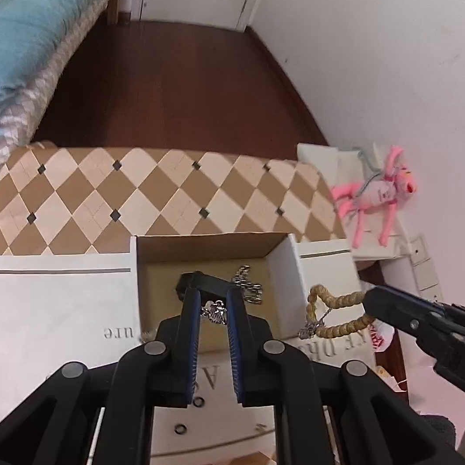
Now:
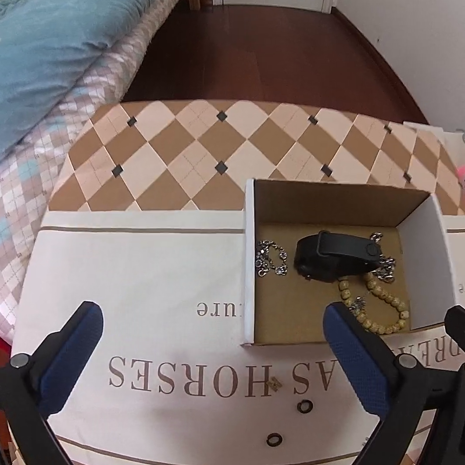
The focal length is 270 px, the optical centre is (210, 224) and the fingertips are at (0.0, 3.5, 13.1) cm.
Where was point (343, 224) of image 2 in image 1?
[217, 260]
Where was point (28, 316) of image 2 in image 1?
out of view
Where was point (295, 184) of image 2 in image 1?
[169, 238]
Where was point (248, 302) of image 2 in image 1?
[136, 328]
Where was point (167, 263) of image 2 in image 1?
[77, 298]
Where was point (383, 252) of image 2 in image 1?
[251, 280]
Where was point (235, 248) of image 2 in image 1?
[129, 284]
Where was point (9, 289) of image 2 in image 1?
out of view
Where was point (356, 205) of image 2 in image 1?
[225, 246]
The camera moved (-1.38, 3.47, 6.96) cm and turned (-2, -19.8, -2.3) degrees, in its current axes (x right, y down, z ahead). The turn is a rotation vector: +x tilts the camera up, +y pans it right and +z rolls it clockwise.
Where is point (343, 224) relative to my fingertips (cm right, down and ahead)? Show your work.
Same point in image 1: (217, 260)
Lens distortion: too large to triangulate
Depth ≈ 24.7 cm
Right of the camera ≈ 13.4 cm
Down from the camera ≈ 0.0 cm
From the fingertips = (right, down, depth) − fingertips = (13.4, 0.0, 24.7) − (0.0, 3.5, 13.1) = (13.4, -3.5, 11.6) cm
If I closed now, would that point be between the fingertips? no
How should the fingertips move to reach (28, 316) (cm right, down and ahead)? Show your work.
Same point in image 1: out of view, so can't triangulate
Depth ≈ 22.7 cm
Right of the camera ≈ -19.3 cm
Down from the camera ≈ 9.8 cm
From the fingertips = (right, down, depth) − fingertips = (-19.3, 9.8, 22.7) − (0.0, 3.5, 13.1) = (-19.3, 6.3, 9.6) cm
If I closed now, would that point be between the fingertips? no
